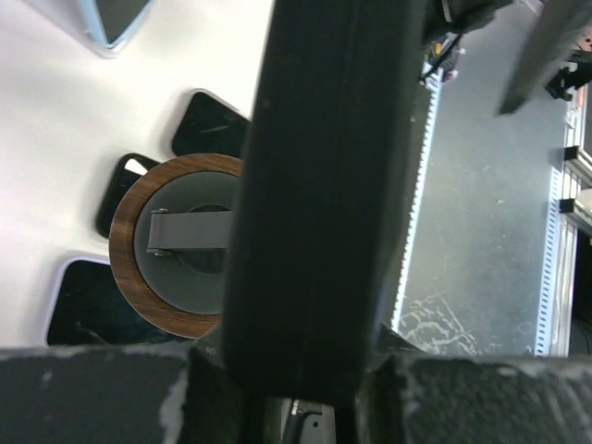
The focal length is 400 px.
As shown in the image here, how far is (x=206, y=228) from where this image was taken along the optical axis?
0.173 metres

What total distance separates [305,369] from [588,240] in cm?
105.3

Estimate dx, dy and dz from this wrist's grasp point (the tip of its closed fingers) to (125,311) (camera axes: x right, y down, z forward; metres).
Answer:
(-0.139, 0.052, 0.173)

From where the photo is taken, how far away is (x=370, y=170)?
2.10 inches

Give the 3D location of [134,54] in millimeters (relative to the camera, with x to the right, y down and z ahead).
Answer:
(-141, -147, 352)

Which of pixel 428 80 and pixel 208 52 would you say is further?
pixel 428 80

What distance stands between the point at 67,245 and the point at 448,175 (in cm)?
48.0

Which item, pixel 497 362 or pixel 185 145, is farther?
pixel 185 145

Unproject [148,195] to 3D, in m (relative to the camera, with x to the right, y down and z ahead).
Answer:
(-0.071, -0.013, 0.195)

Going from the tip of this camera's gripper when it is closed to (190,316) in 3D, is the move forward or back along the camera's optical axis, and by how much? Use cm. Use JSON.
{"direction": "forward", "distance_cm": 4.3}

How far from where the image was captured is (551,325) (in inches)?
27.36

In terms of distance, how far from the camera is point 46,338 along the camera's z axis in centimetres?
29.4

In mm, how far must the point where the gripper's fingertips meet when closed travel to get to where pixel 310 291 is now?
98

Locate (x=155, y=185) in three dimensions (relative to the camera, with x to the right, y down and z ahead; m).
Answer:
(-0.068, -0.018, 0.197)

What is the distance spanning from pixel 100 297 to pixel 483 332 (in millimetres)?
520

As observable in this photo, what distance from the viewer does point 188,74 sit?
14.83 inches

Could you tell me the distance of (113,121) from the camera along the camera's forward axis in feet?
1.110

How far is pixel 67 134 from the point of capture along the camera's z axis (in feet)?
1.048

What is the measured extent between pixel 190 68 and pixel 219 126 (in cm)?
6.0

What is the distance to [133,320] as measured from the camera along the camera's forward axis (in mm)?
325

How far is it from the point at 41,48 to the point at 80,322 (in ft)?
0.702

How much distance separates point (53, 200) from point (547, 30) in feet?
1.078

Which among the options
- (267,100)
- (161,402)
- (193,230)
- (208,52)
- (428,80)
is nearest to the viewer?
(161,402)

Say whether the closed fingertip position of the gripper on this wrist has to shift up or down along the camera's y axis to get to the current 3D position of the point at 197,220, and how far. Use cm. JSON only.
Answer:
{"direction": "up", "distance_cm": 2.0}

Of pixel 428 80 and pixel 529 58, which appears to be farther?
pixel 428 80

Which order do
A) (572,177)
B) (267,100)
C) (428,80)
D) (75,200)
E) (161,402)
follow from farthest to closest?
(572,177), (428,80), (75,200), (267,100), (161,402)

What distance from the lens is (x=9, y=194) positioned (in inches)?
11.68
